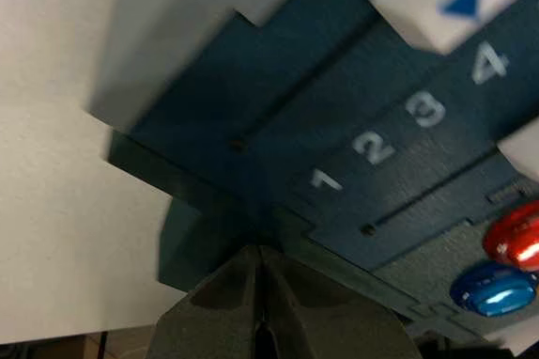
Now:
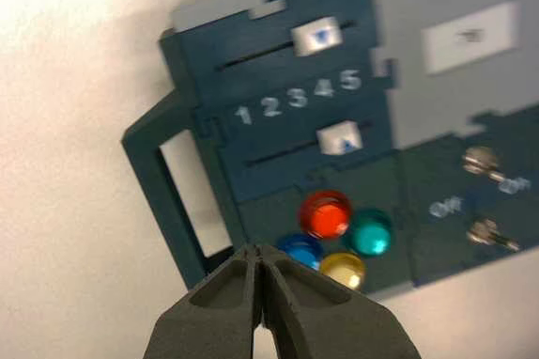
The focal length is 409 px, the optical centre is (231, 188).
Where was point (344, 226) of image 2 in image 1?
moved
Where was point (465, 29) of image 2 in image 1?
out of view
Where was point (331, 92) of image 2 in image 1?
moved
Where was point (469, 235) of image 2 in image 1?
out of view
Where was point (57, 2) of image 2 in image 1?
out of view
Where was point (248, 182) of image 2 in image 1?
moved
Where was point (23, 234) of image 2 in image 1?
out of view
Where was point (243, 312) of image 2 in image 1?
on the gripper
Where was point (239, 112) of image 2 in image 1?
moved
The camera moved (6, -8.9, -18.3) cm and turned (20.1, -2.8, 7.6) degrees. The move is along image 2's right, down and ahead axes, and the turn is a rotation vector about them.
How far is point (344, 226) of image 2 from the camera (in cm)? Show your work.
Match in image 1: it moved, so can't triangulate
Depth by eye ≈ 24.6 cm
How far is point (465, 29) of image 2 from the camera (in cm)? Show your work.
Match in image 1: out of view, so can't triangulate
Depth by eye ≈ 21.5 cm
